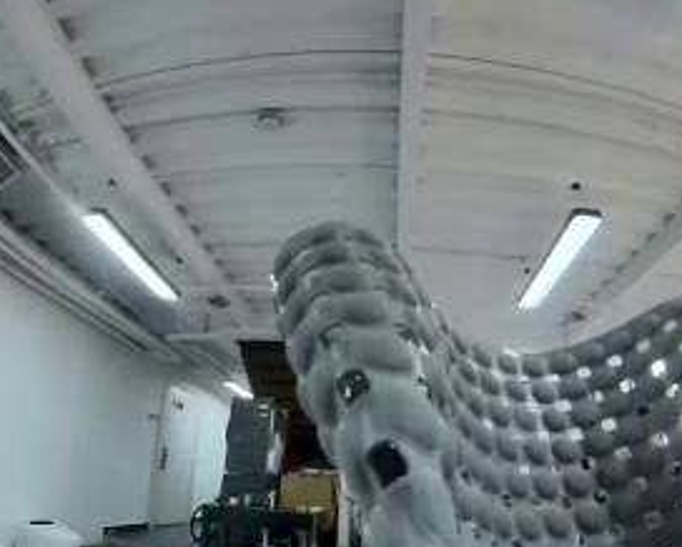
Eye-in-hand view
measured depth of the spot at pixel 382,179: 1.8 m
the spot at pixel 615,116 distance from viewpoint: 1.3 m
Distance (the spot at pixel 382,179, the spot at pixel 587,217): 1.0 m
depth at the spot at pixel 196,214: 2.2 m
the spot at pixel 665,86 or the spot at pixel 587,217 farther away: the spot at pixel 587,217
